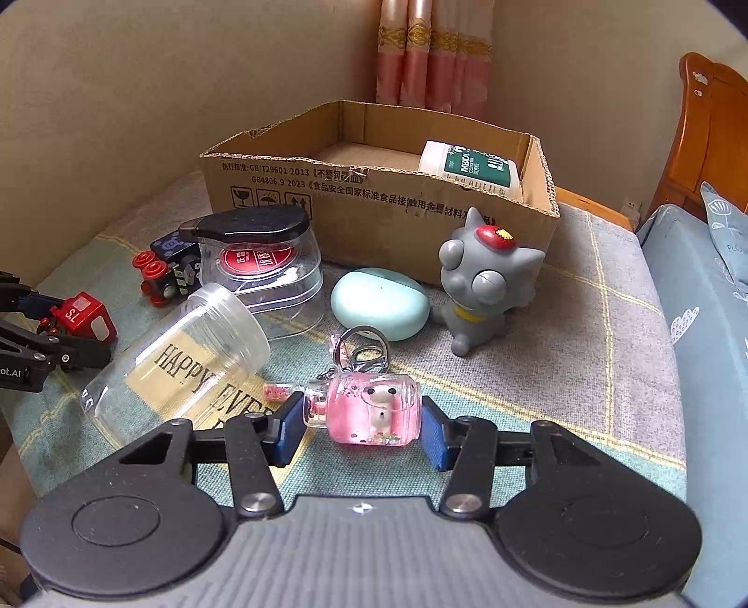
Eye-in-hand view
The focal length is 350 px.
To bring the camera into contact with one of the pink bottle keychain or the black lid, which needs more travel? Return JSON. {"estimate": "the black lid"}
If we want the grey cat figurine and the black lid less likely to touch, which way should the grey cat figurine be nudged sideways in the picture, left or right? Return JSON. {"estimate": "right"}
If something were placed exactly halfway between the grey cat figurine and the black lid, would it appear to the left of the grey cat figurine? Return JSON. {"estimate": "yes"}
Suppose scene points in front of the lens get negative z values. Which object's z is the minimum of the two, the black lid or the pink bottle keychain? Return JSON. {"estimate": "the black lid"}
